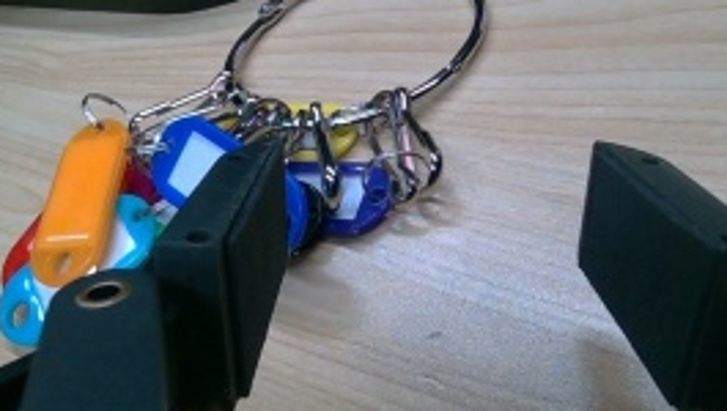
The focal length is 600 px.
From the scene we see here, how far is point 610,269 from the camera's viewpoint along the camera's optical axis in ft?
0.30

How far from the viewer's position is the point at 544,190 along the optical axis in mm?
141

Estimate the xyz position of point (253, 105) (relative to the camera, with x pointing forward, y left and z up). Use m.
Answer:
(0.173, 0.032, 0.029)

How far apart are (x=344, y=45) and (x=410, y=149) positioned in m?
0.06

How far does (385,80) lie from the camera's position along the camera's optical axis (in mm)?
180

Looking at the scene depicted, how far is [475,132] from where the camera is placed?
157 millimetres

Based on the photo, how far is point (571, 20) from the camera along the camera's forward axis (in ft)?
0.56

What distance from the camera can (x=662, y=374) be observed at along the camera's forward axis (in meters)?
0.08

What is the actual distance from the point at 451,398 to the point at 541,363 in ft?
0.06

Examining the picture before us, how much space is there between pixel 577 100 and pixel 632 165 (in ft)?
0.24

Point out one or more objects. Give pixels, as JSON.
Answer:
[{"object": "key ring", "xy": [355, 42]}]

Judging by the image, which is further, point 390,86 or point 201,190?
point 390,86

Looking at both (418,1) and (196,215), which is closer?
(196,215)

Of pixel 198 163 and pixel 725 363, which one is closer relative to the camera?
pixel 725 363

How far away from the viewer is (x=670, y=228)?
7.5 centimetres

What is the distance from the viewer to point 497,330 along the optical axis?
0.12 meters

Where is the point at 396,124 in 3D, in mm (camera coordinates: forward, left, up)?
(154, -9, 21)

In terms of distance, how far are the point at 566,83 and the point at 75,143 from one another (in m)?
0.14
